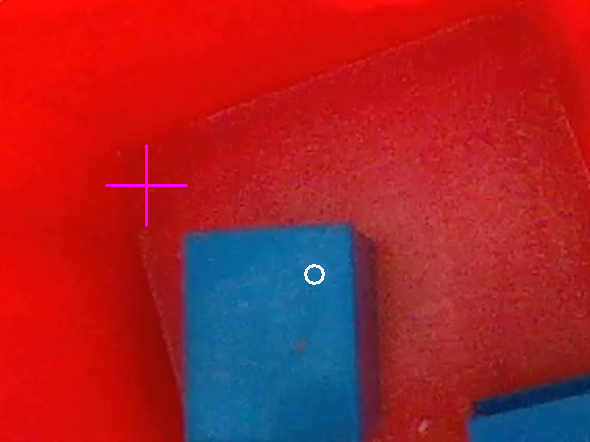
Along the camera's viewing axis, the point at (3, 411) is 0.119 metres out.
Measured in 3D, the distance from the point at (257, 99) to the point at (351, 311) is 0.062 metres.
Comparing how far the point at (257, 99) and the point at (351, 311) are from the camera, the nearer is the point at (351, 311).
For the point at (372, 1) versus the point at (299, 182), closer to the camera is the point at (372, 1).
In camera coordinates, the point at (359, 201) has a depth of 0.177 metres.
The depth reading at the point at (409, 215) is 0.174 metres.
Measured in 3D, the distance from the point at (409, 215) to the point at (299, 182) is 0.025 metres.
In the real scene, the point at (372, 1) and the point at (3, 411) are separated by 0.095 metres, point to point.
